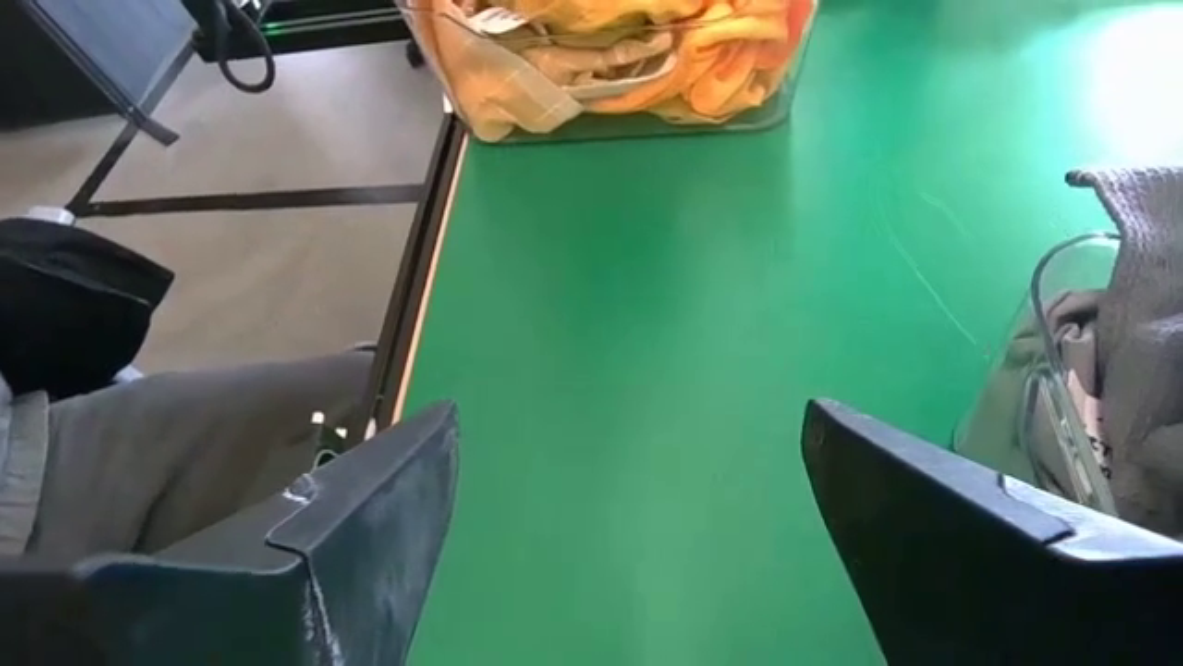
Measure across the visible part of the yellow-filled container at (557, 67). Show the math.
True size ≈ 23.6 cm
Edges: (435, 71), (797, 71)
Apparent size = 797 - 435 = 362 px
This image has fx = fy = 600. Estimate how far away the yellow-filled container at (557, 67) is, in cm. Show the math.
Distance from the camera = focal length · true size / apparent size = 600 · 23.6 / 362 = 39.1 cm
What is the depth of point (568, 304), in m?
0.344
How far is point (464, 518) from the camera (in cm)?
28.5
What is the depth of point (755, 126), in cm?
40.0
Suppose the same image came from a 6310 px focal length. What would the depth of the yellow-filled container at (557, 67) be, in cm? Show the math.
Distance from the camera = focal length · true size / apparent size = 6310 · 23.6 / 362 = 411.4 cm
